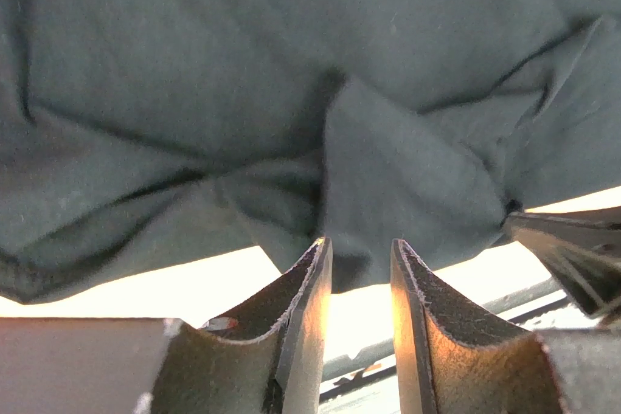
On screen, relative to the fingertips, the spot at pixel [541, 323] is lower.
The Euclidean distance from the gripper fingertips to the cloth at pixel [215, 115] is 0.12 meters.
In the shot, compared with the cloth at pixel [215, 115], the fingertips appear lower.
